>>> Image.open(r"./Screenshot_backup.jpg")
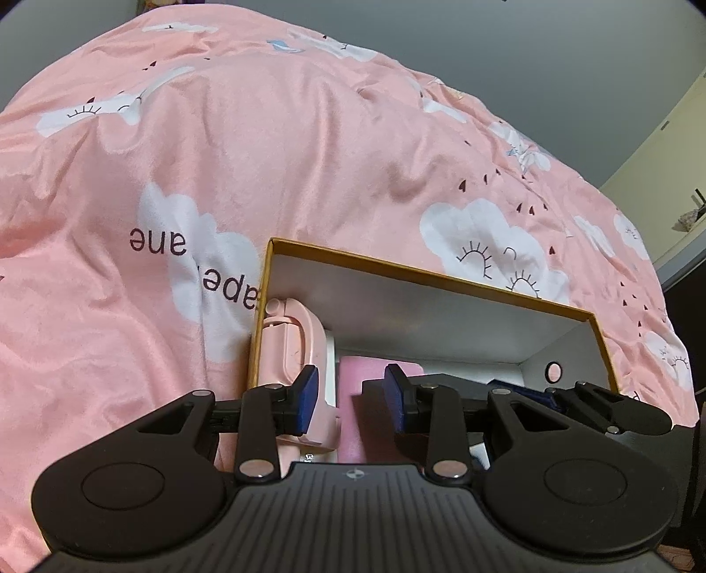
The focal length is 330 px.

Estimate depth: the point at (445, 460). about 6.3 cm
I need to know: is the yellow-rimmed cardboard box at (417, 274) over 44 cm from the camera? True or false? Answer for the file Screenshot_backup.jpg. false
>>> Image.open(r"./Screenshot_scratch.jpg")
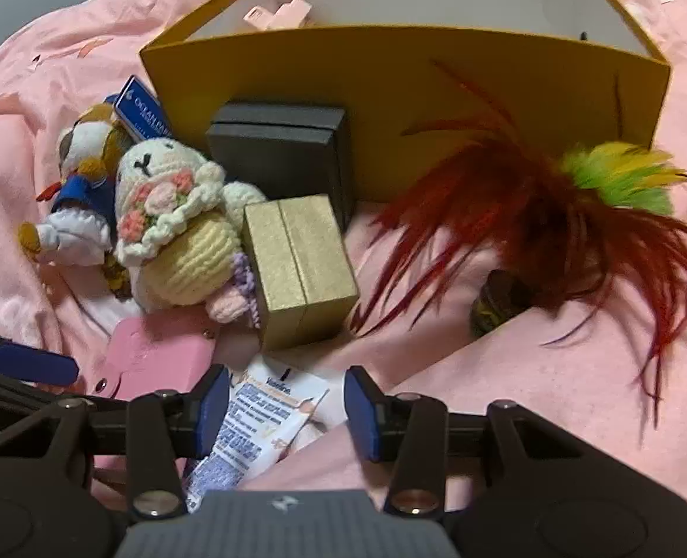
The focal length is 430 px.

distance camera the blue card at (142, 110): about 25.5 cm
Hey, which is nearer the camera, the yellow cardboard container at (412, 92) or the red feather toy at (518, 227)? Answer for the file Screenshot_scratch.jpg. the red feather toy
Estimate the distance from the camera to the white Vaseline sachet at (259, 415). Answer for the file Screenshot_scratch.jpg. about 21.5 cm
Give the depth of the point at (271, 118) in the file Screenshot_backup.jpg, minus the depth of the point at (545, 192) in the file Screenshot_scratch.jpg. 12.4 cm
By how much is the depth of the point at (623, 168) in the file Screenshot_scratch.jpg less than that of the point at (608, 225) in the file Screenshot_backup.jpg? 58.7 cm
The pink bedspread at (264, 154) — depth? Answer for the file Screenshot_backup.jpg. about 25.7 cm
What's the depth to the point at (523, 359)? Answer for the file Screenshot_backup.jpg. about 33.2 cm
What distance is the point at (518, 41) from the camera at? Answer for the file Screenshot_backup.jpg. about 123.9 cm
